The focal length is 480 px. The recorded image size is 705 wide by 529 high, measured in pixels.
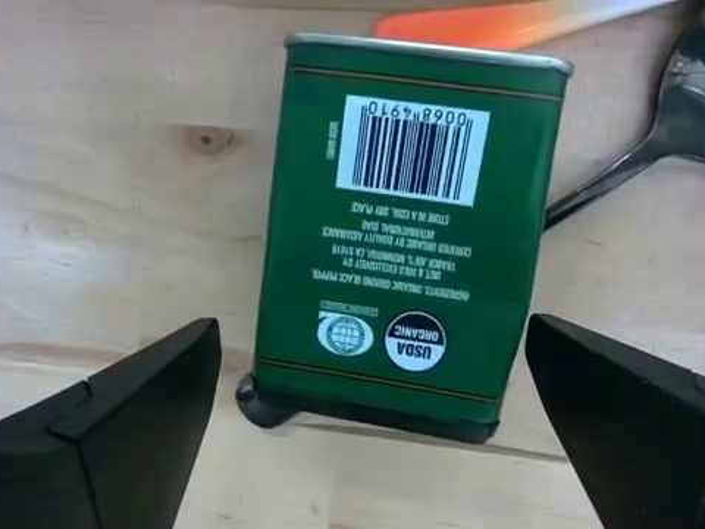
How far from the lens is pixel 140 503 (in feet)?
0.236

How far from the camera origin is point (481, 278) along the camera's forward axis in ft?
0.339

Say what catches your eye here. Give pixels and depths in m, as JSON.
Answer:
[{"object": "green tin", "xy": [403, 234], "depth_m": 0.103}]

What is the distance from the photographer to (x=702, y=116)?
0.370 feet

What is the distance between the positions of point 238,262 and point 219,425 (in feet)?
0.178

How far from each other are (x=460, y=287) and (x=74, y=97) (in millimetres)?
122

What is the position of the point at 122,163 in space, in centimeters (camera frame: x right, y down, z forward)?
(-6.8, -3.0, 13.9)

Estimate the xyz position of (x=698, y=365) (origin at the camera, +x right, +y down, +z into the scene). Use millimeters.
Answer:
(96, 28, 135)

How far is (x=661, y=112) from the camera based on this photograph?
4.63 inches

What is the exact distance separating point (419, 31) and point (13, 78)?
0.389ft

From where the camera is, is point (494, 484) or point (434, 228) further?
point (494, 484)

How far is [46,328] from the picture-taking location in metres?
0.152

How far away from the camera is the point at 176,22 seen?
0.427 ft

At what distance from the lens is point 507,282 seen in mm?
103

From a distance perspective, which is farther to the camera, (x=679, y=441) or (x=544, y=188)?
(x=544, y=188)

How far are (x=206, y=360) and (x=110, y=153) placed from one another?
80 mm

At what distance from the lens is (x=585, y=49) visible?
0.122 meters
